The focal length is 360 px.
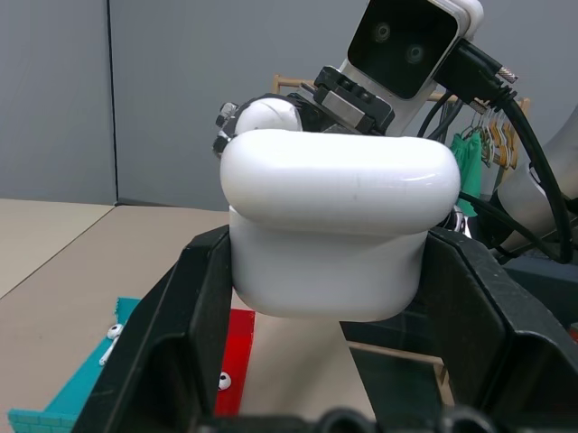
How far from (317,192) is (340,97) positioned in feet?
0.337

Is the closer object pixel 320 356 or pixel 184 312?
pixel 184 312

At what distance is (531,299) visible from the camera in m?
0.063

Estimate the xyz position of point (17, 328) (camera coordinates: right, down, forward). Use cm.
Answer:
(-28.9, 11.9, 37.1)

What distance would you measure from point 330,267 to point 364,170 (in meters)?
0.027

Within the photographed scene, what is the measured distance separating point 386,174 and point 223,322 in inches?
1.97

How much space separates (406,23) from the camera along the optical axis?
0.492 ft

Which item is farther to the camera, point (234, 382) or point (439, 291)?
point (234, 382)

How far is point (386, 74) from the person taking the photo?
165 mm

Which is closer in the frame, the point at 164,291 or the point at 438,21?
the point at 164,291

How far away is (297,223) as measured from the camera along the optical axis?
0.253ft

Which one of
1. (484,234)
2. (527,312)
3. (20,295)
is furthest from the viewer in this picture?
(20,295)

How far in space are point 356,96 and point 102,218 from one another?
2.127 feet

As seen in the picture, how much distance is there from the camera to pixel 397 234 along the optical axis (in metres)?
0.079

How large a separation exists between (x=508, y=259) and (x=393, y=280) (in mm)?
271

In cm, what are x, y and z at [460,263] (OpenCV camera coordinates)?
(3.6, 1.0, 7.4)

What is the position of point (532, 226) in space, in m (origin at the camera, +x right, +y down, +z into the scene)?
(0.187, 0.008, 0.271)

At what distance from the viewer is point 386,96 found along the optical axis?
171mm

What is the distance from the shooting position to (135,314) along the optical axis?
0.065 m

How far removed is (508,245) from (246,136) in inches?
11.46

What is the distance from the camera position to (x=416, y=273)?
0.301ft

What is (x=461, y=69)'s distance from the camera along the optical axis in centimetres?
17.3

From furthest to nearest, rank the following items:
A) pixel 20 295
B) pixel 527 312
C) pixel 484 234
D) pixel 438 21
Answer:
pixel 20 295, pixel 484 234, pixel 438 21, pixel 527 312
